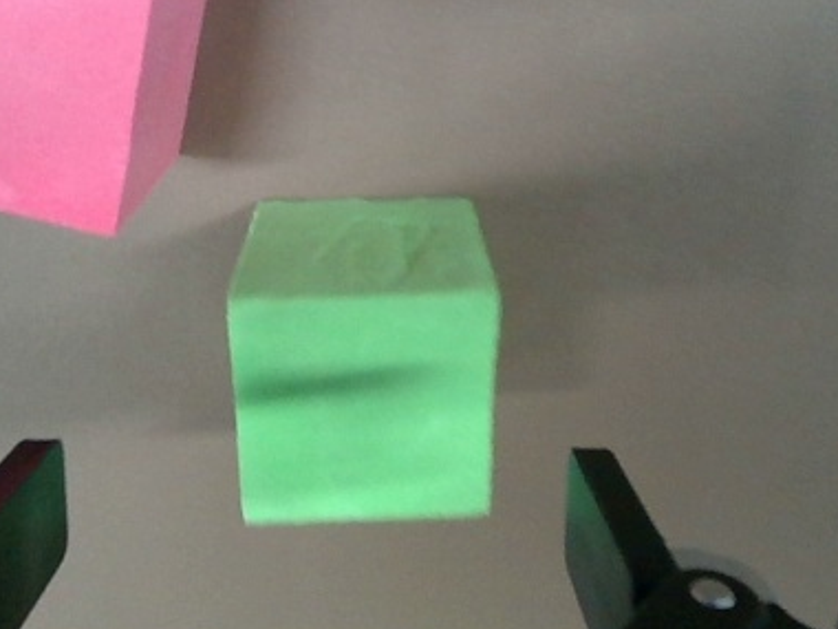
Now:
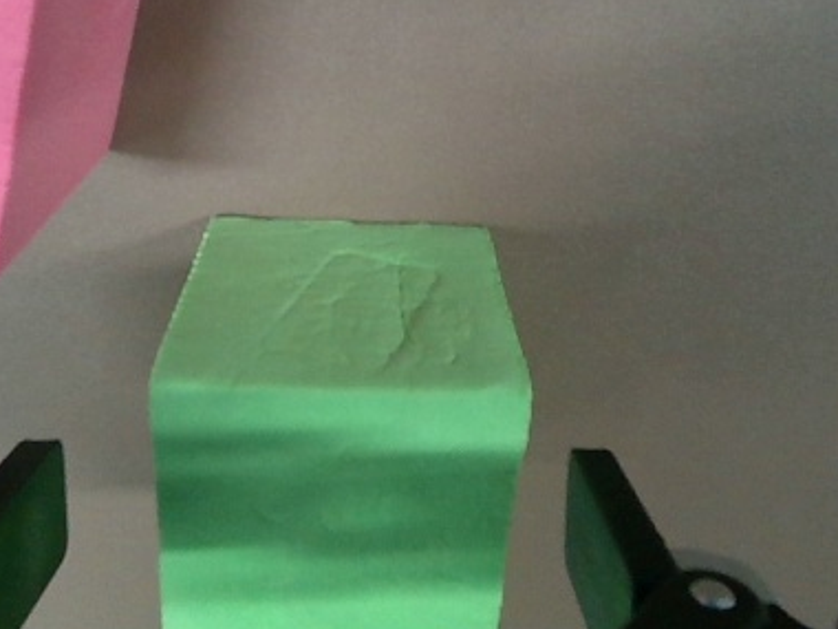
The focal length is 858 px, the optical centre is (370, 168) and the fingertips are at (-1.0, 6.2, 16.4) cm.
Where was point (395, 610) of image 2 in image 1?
[412, 472]
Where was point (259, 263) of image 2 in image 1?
[297, 228]
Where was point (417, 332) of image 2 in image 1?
[417, 264]
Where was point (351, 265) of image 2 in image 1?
[366, 227]
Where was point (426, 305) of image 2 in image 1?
[424, 248]
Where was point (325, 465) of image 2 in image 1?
[353, 355]
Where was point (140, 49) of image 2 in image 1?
[199, 76]
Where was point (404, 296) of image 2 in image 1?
[407, 243]
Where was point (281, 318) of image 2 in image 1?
[317, 260]
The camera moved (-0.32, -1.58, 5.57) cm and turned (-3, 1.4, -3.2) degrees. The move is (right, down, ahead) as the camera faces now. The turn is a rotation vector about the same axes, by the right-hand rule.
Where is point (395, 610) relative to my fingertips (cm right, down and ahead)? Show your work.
Same point in image 1: (412, 472)
Lens distortion: small
Without the rotation = (412, 472) rotated by (3, -1.4, 3.2) degrees = (375, 423)
Shift in y = 423 - 610 = -187 px
Pixels from centre = 423 - 168 = 255 px
Depth = (focal length × move down - pixels from centre × move ahead) / shift = (858 × (-1.58) - 255 × 5.57) / (-187) = (-1355.64 - 1420.35) / (-187) = -2775.99 / (-187) = 14.8 cm
Right of the camera = (x - centre x) × depth / focal length = (395 - 370) × 14.8 / 858 = 0.4 cm
Down from the camera = (y - centre y) × depth / focal length = (610 - 168) × 14.8 / 858 = 7.6 cm
From the fingertips = (right, down, depth) - fingertips = (0.4, 7.6, 14.8) - (-1.0, 6.2, 16.4) = (1.4, 1.4, -1.6) cm
Is that point where the fingertips would close? maybe
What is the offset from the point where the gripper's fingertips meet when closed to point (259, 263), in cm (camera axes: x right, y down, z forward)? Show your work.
Same point in image 1: (297, 228)
Lens distortion: small
Without the rotation = (297, 228) rotated by (3, -1.4, 3.2) degrees = (274, 178)
Shift in y = 178 - 263 = -85 px
Pixels from centre = 178 - 168 = 10 px
Depth = (focal length × move down - pixels from centre × move ahead) / shift = (858 × (-1.58) - 10 × 5.57) / (-85) = (-1355.64 - 55.7) / (-85) = -1411.34 / (-85) = 16.6 cm
Right of the camera = (x - centre x) × depth / focal length = (259 - 370) × 16.6 / 858 = -2.1 cm
Down from the camera = (y - centre y) × depth / focal length = (263 - 168) × 16.6 / 858 = 1.8 cm
From the fingertips = (right, down, depth) - fingertips = (-2.1, 1.8, 16.6) - (-1.0, 6.2, 16.4) = (-1.1, -4.4, 0.2) cm
Is that point where the fingertips would close? no
